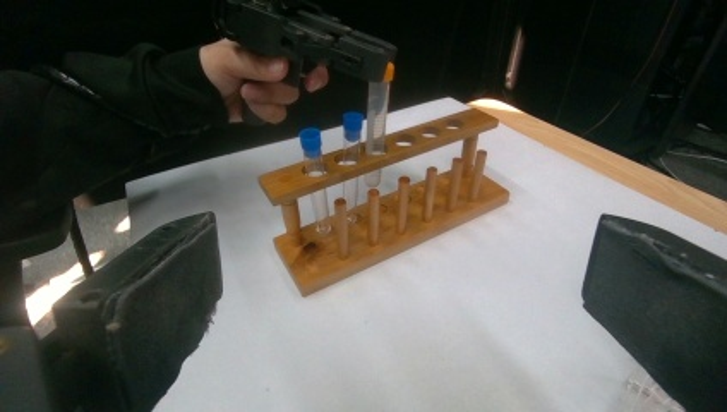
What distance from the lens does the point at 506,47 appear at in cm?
146.6

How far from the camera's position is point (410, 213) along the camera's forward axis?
36.7 cm

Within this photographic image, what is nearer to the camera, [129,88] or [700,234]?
[129,88]

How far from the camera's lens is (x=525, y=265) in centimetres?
33.0

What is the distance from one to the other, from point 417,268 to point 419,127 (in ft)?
0.44

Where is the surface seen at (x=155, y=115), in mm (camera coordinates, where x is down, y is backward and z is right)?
(-79, -321, -179)

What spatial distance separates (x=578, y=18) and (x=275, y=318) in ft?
4.77

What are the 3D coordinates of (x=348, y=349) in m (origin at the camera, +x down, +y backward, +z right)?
(0.104, -0.271, -0.009)

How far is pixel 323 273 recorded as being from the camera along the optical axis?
31.1cm

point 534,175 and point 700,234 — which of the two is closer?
point 700,234

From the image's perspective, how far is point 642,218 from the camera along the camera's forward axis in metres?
0.37

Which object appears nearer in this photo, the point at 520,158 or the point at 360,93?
the point at 520,158

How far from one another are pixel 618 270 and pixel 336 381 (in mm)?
217

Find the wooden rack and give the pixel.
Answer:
(390, 201)

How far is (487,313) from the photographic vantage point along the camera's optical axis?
0.955 ft

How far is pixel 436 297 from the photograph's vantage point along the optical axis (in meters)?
0.30

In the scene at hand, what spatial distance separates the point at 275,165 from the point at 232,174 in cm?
5.4

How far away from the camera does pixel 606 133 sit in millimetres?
1427
